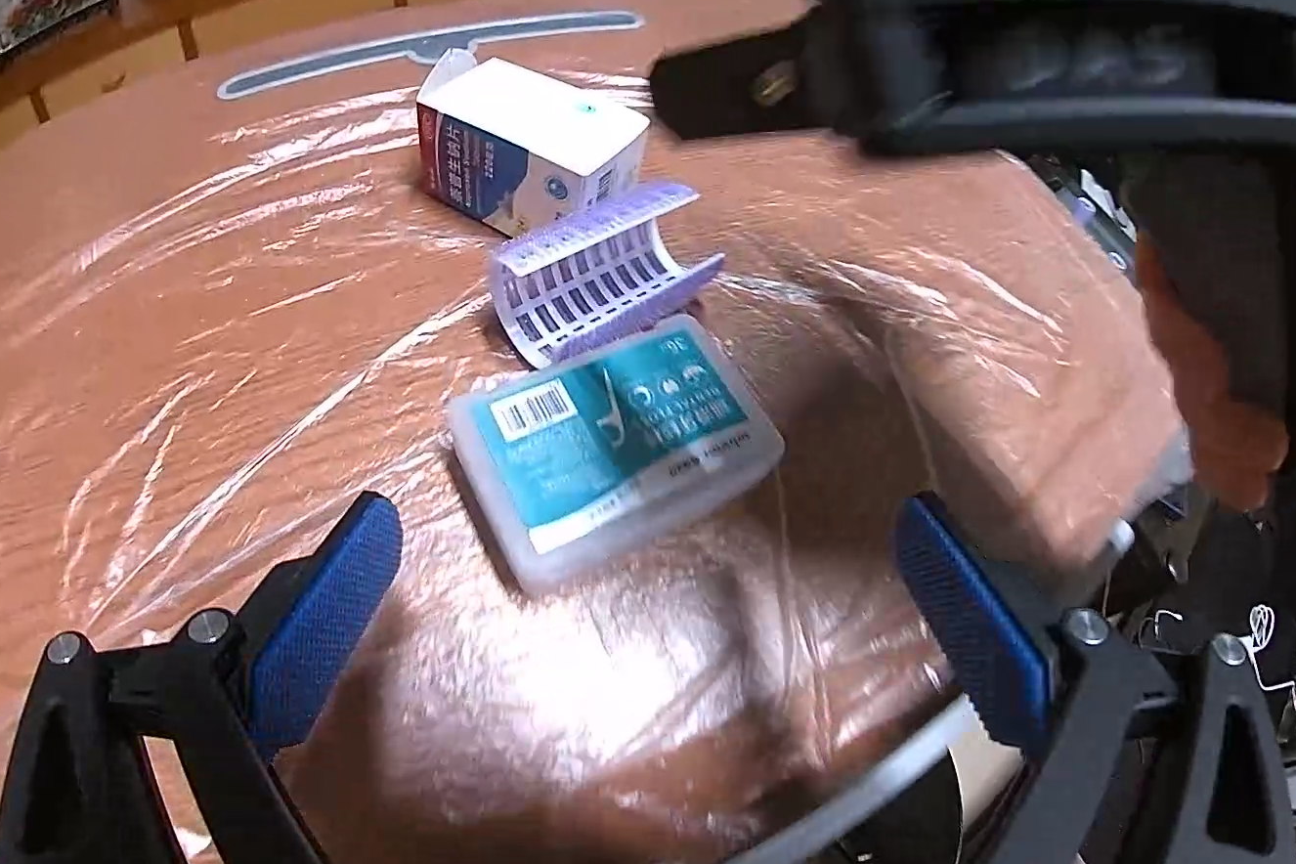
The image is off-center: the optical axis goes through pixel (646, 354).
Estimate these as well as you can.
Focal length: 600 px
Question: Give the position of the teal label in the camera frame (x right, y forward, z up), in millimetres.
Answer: (-9, 155, -29)

